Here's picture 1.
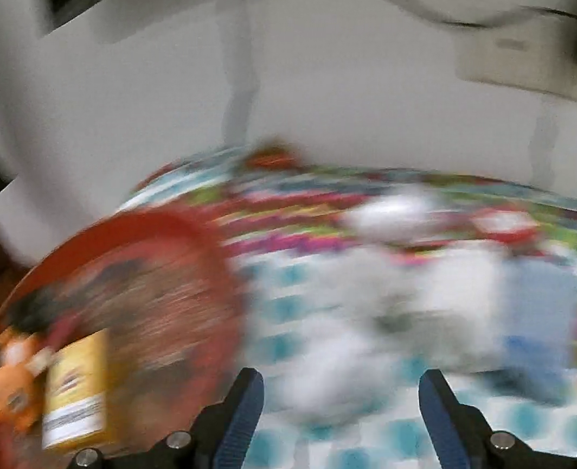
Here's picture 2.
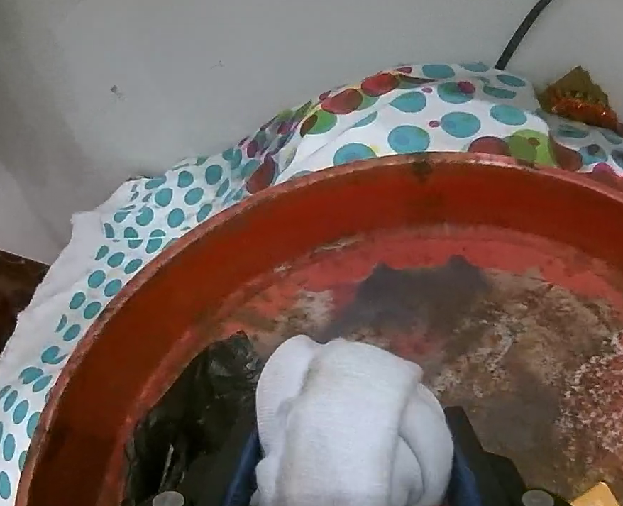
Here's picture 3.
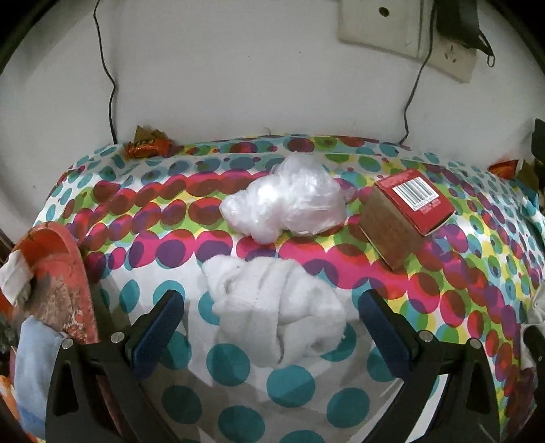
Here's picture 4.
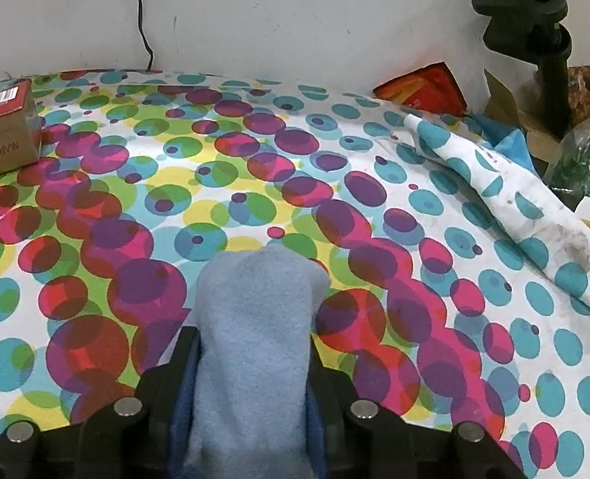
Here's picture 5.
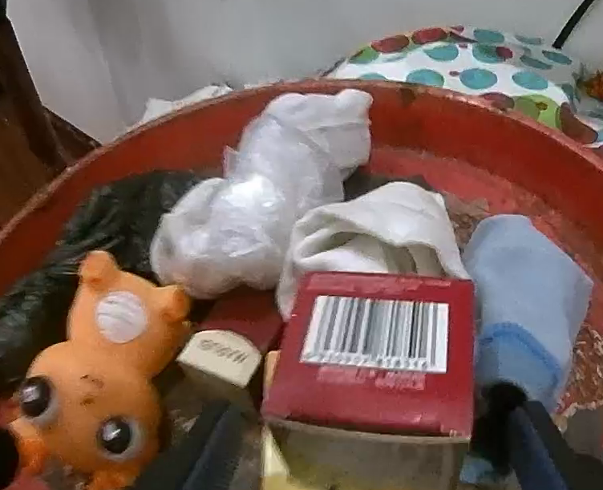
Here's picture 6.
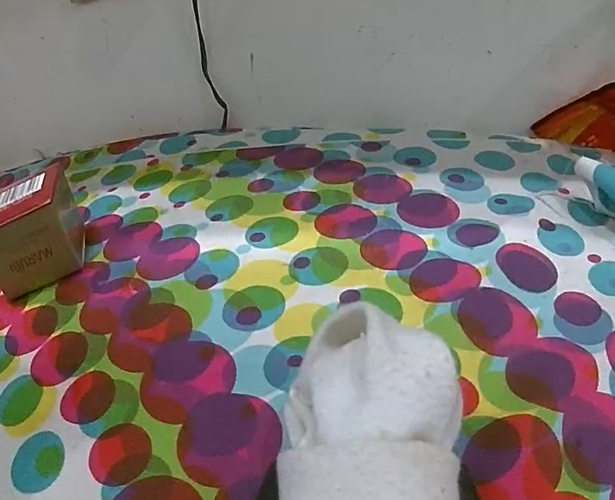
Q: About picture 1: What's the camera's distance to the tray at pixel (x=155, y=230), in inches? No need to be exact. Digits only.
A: 14
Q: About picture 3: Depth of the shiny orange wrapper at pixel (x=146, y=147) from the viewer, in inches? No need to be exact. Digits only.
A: 8
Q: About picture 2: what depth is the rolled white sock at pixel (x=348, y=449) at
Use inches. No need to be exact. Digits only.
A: 3
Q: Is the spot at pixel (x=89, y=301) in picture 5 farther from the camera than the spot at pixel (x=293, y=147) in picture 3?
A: no
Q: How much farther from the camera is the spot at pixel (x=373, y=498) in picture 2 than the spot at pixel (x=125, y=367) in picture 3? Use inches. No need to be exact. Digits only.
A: 1
